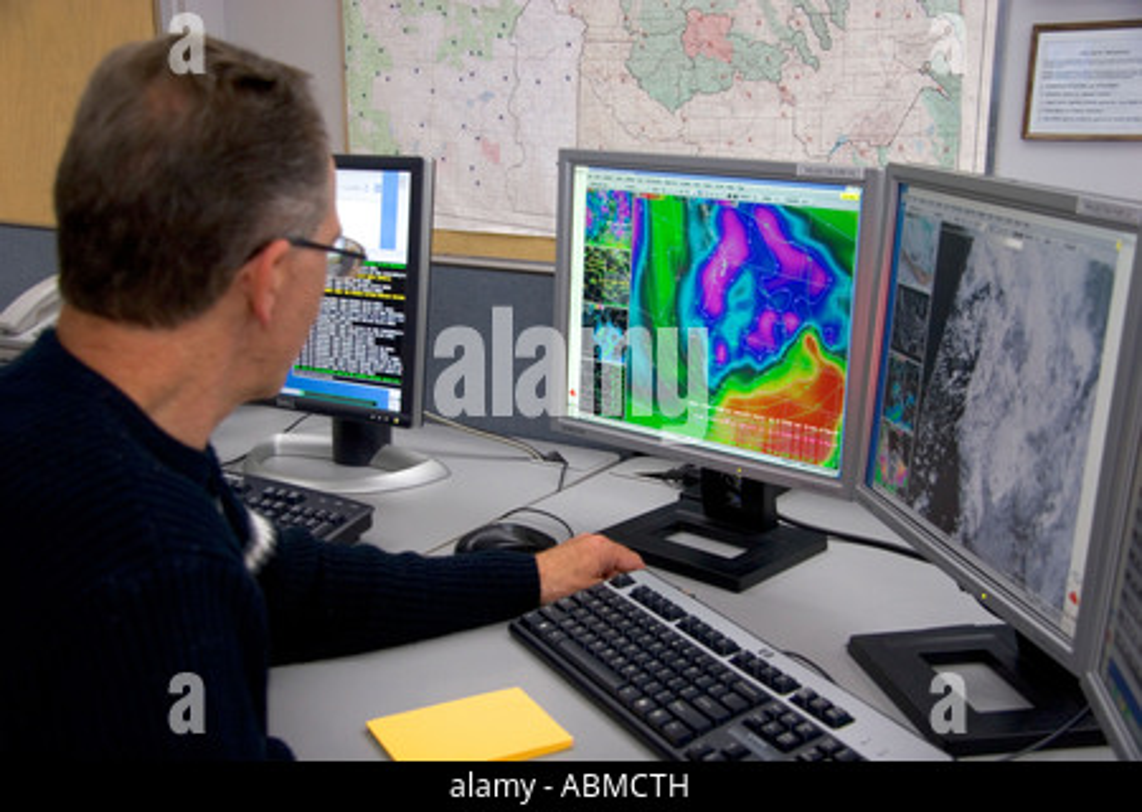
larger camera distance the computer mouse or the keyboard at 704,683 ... computer mouse
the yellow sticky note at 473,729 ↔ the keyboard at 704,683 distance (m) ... 0.20
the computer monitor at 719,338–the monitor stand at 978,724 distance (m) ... 0.51
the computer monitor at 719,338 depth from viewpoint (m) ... 1.72
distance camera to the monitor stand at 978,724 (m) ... 1.39
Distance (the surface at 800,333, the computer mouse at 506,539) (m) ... 0.37
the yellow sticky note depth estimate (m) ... 1.39
